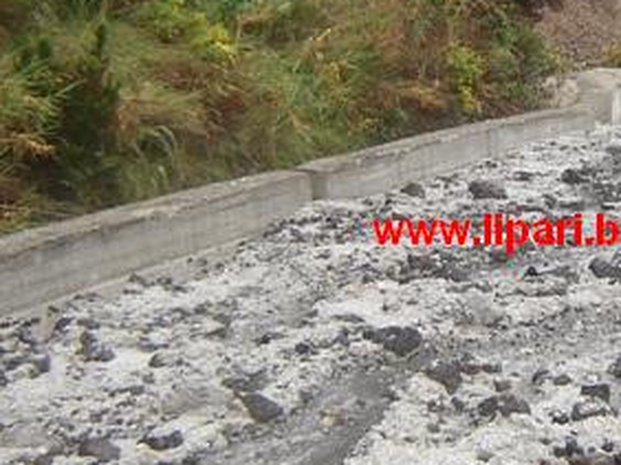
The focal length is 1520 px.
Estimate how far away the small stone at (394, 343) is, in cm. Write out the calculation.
Edges: (365, 334), (423, 338)
Actual span ≈ 23.9 cm
Span in the image = √((423 - 365)² + (338 - 334)²) = 58 px
Depth = focal length × actual span / span in the image = 1520 × 23.9 / 58 = 626.3 cm
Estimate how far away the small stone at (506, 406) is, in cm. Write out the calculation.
Edges: (475, 411), (527, 401)
Actual span ≈ 19.0 cm
Span in the image = √((527 - 475)² + (411 - 401)²) = 53 px
Depth = focal length × actual span / span in the image = 1520 × 19.0 / 53 = 544.9 cm
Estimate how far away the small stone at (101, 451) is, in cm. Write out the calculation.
Edges: (77, 450), (120, 450)
Actual span ≈ 14.4 cm
Span in the image = 120 - 77 = 43 px
Depth = focal length × actual span / span in the image = 1520 × 14.4 / 43 = 509.0 cm
